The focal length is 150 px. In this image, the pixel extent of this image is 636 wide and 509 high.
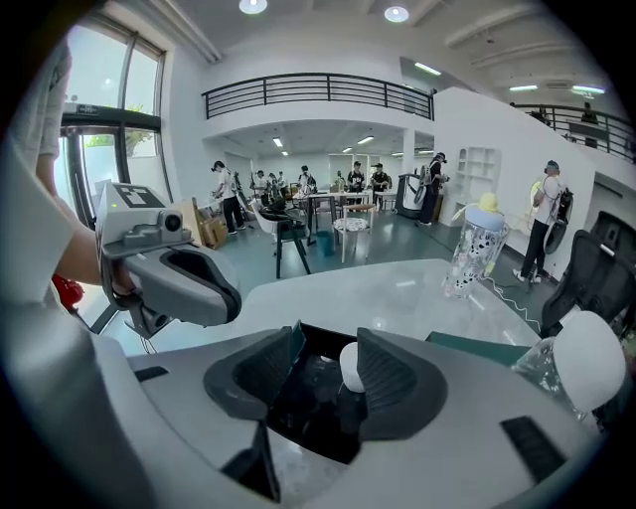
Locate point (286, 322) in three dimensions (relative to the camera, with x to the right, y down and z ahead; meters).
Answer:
(-0.070, 0.135, 0.280)

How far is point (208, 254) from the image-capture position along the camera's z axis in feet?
0.440

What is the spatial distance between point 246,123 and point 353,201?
3.123 m

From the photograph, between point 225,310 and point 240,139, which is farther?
point 240,139

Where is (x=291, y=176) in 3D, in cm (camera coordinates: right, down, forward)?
(-96.0, -253.6, 444.8)

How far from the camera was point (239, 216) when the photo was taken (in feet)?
9.653

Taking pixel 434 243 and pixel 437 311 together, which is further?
pixel 434 243

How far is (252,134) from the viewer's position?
9.730ft

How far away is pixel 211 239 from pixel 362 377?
287.3cm

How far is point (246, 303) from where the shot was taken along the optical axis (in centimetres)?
32.9

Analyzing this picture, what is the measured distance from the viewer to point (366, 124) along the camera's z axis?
2.883 meters

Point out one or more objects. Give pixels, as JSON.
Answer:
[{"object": "flat black drawer-like tray", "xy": [303, 403]}, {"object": "white cap", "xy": [585, 361]}, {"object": "patterned baby bottle", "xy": [476, 244]}]

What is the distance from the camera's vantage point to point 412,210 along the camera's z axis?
3082mm

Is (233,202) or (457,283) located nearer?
(457,283)

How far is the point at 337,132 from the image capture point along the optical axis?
11.036 feet

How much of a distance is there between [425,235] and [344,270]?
2.699m

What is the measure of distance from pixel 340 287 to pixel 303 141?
16.194ft

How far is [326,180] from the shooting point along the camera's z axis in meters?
4.516
